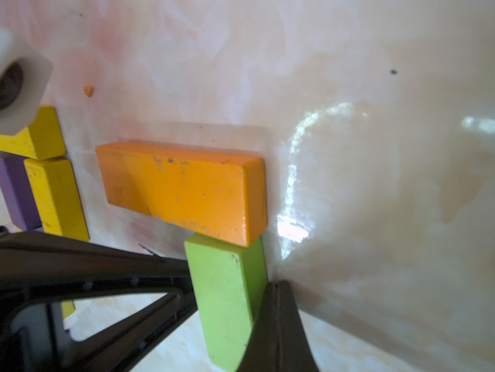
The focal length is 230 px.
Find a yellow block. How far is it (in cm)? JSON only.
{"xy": [51, 176], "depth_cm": 14.7}
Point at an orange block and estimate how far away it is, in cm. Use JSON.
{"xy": [203, 191], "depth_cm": 8.3}
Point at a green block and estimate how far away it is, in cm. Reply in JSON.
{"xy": [226, 266], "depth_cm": 8.5}
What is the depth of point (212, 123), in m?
0.093
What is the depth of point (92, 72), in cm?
12.1
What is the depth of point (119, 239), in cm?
15.1
